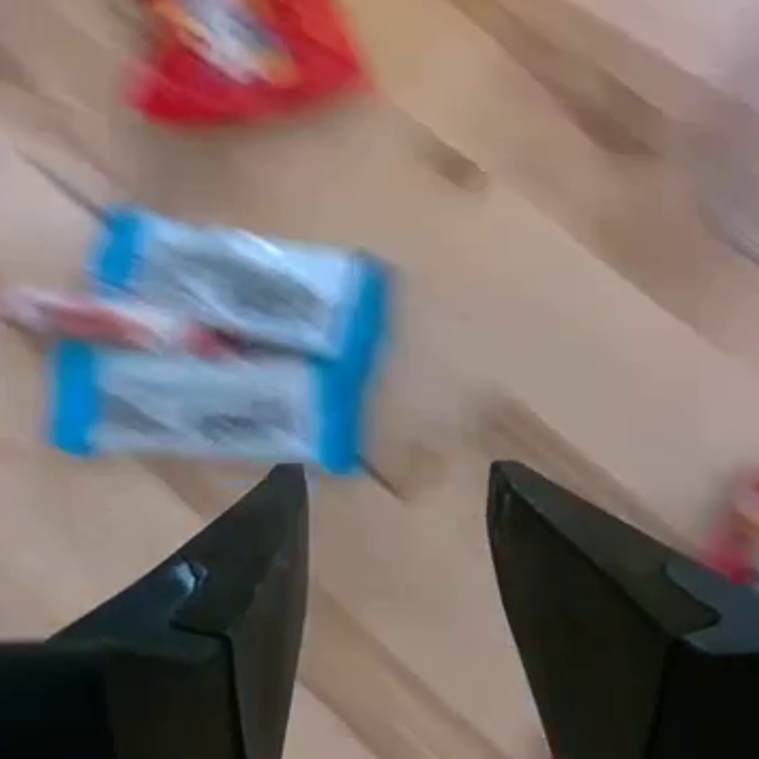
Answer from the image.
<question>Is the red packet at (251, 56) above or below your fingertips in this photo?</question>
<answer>above</answer>
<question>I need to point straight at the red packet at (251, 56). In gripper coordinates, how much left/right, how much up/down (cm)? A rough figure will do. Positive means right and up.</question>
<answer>(-4, 7)</answer>
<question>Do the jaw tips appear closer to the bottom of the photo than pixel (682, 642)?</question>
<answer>no</answer>
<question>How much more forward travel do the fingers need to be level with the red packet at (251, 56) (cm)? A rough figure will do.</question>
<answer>13</answer>
